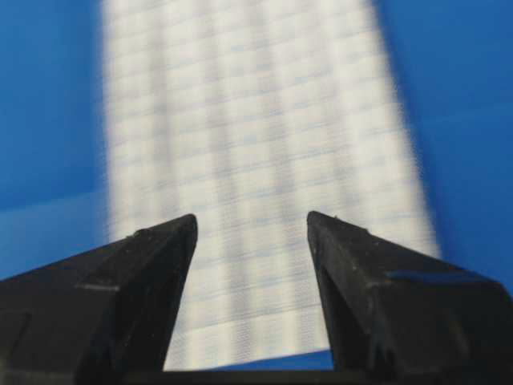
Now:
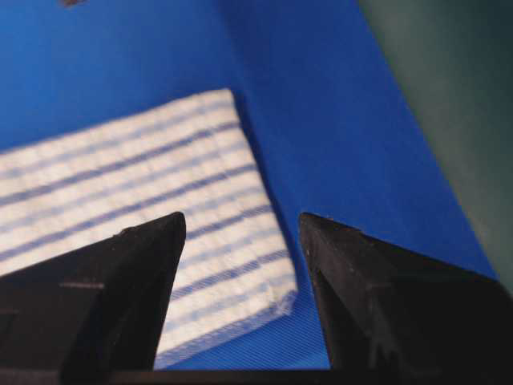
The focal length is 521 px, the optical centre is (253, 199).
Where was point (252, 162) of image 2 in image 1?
out of view
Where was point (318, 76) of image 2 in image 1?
out of view
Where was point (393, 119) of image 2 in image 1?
out of view
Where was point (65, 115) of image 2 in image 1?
out of view
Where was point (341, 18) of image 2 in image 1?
out of view
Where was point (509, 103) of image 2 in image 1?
out of view
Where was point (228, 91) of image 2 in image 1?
out of view
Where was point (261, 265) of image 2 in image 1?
out of view
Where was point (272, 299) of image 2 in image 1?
out of view
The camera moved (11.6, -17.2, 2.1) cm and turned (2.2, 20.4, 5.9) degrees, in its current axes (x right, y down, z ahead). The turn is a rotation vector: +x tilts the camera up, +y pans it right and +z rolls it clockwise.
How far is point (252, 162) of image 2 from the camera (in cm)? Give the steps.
Same point in image 1: out of view, so can't triangulate
Estimated depth: about 30.1 cm
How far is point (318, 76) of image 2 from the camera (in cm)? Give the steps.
Same point in image 1: out of view, so can't triangulate
Estimated depth: about 33.2 cm
